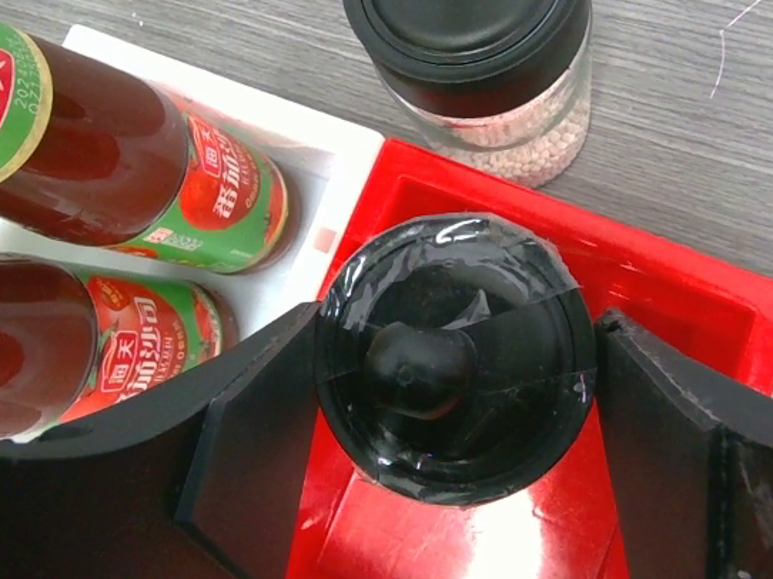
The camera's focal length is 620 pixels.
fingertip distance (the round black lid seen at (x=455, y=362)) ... 1.2 inches
